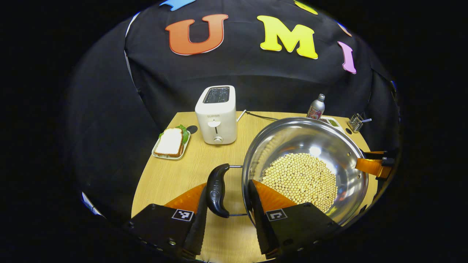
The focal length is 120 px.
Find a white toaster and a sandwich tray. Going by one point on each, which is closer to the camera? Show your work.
White toaster: at (215, 108), depth ≈ 31.2 cm
Sandwich tray: at (159, 156), depth ≈ 34.6 cm
Comparison: 31.2 < 34.6
Closer to the camera: white toaster
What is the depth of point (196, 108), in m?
0.32
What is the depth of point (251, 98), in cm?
59.7
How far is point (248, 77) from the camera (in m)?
0.52
